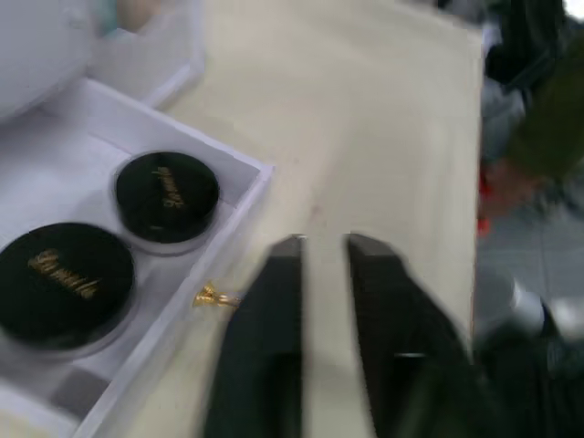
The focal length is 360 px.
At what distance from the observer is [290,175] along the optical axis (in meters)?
0.267

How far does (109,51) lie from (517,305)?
0.471 m

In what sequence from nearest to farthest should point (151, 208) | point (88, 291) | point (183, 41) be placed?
point (88, 291)
point (151, 208)
point (183, 41)

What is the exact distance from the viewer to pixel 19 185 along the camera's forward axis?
0.188 meters

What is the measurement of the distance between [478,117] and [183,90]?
32.0 cm

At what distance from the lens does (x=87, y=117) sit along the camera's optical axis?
8.18 inches

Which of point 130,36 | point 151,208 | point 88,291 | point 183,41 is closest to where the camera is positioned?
point 88,291

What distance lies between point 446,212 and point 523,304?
0.762 feet

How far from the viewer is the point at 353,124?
331mm

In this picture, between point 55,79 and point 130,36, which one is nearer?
point 55,79

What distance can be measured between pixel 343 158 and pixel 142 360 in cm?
21.7

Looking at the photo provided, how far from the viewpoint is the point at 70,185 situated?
0.198 meters

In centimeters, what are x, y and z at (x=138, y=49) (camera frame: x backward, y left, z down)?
(-22.8, 9.7, -10.6)

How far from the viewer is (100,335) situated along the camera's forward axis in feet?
0.452

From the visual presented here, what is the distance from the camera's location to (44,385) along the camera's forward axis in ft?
0.466

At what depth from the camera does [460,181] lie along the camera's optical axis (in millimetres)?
313

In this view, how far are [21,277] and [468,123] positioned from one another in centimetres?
40.7

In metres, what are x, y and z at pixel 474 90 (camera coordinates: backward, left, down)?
(-0.448, -0.232, -0.158)

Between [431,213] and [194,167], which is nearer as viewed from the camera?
[194,167]

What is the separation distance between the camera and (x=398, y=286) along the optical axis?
0.239ft

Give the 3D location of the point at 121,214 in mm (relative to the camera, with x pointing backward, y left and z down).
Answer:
(-166, 78, -1)
